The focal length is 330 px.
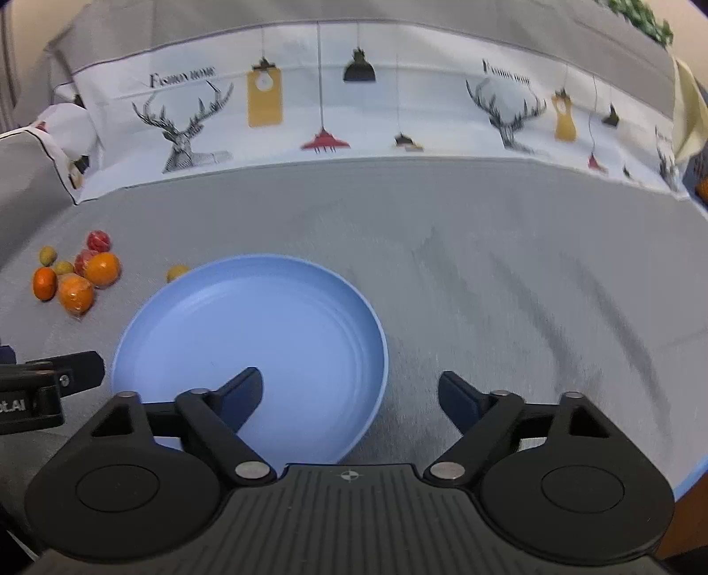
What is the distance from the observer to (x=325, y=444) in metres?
0.187

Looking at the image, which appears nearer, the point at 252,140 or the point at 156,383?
the point at 156,383

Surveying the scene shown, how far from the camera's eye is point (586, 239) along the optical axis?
354mm

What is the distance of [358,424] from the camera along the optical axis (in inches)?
7.45

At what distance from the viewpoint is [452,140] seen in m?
0.533

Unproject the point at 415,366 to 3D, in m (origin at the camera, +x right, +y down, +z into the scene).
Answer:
(0.046, 0.049, 0.231)

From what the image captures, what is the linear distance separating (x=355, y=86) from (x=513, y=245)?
0.393m

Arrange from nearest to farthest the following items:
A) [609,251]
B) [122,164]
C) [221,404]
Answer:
[221,404] < [609,251] < [122,164]

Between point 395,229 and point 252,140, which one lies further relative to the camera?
point 252,140

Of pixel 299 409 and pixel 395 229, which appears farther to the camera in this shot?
pixel 395 229

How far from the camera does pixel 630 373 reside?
0.702ft

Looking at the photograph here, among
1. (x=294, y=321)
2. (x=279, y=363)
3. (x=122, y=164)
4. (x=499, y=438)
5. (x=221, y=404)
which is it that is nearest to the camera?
(x=499, y=438)

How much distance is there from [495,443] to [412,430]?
0.140 meters

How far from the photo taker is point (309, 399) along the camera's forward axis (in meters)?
0.211

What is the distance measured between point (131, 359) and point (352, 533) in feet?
0.776

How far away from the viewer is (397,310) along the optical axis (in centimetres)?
27.0

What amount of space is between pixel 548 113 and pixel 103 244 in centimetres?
81.3

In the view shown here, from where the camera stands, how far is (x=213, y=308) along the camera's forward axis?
261 mm

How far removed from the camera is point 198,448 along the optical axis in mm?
70

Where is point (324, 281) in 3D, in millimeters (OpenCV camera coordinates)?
(-22, -13, 265)

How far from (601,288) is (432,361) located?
9.10 inches

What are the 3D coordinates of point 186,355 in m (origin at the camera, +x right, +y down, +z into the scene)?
(-0.128, 0.045, 0.230)

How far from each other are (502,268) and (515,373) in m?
0.123
